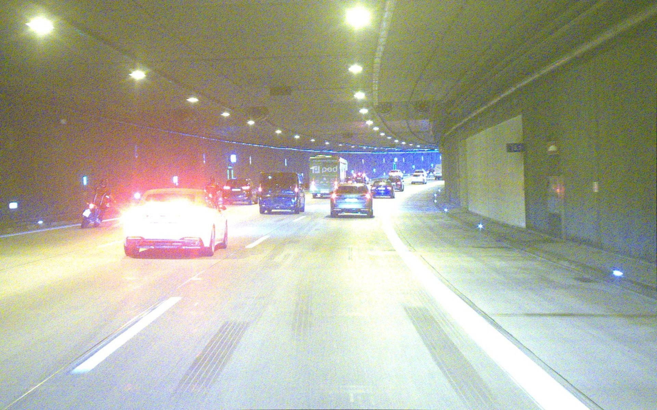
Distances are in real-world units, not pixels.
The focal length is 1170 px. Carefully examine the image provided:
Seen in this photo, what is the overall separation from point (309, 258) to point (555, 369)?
13866 millimetres

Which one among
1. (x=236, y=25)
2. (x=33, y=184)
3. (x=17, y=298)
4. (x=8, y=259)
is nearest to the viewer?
(x=17, y=298)

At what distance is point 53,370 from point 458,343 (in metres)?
3.84

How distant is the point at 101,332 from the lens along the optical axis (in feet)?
38.7

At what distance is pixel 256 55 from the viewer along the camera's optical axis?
108 feet

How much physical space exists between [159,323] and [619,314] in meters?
5.35

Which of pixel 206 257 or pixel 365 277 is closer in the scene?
pixel 365 277

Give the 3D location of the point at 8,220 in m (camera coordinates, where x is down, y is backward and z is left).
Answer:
(0.63, -36.69, 9.96)

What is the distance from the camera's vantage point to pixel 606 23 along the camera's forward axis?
21.8 m

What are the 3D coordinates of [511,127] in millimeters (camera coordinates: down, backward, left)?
(-2396, -38352, -6070)

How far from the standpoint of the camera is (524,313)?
13756 mm

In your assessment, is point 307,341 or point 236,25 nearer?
point 307,341

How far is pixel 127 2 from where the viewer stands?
73.7ft

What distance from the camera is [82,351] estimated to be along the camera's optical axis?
10536 mm

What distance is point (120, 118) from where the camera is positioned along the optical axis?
171 ft

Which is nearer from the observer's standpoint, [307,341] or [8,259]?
[307,341]

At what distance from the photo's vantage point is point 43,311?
13.7 meters

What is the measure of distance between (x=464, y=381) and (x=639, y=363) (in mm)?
1971

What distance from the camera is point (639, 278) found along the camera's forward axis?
57.9 feet

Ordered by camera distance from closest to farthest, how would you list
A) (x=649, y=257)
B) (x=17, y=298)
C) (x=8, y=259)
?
(x=17, y=298) < (x=649, y=257) < (x=8, y=259)

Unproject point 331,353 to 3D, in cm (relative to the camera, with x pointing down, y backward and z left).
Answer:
(136, -1050, -4)

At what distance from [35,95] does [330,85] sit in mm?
11074

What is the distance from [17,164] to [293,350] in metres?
29.2
